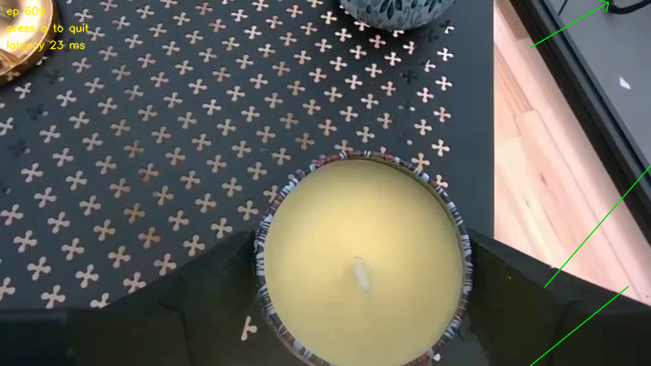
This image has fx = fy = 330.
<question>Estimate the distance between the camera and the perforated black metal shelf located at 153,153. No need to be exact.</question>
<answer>126 mm</answer>
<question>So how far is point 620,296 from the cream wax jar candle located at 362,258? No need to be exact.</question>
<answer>53 mm</answer>
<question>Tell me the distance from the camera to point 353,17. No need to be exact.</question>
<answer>153 mm</answer>
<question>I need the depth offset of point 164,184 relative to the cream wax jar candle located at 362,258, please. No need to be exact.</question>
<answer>38 mm</answer>
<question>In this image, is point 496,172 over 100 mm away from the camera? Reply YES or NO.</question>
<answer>YES</answer>
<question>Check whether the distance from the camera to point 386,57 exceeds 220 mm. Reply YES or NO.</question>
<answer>NO</answer>
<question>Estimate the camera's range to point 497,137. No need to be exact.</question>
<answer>301 mm</answer>
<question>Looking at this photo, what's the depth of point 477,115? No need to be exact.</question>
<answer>144 mm</answer>
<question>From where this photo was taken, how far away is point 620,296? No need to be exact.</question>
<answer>64 mm</answer>
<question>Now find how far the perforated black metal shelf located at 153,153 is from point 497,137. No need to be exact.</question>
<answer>288 mm</answer>
